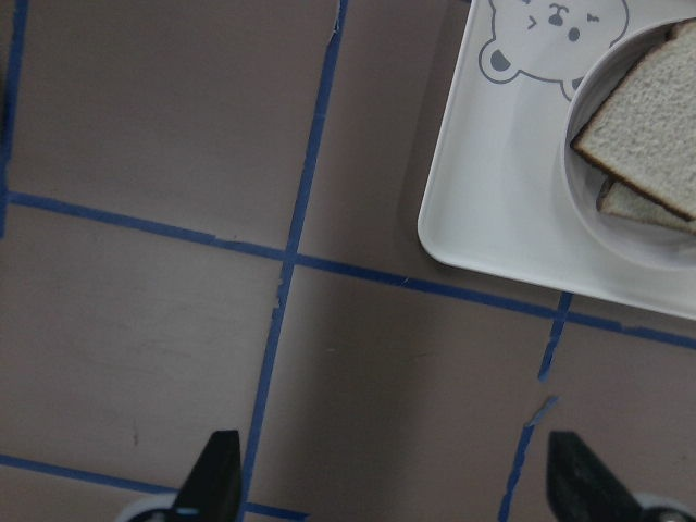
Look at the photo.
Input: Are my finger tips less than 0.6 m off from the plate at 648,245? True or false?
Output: true
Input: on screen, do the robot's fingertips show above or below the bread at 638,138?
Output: below
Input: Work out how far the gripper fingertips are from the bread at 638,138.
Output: 0.340 m
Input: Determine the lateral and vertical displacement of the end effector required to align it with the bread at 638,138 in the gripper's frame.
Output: 0.207 m to the right, then 0.128 m up
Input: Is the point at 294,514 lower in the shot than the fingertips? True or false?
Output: true
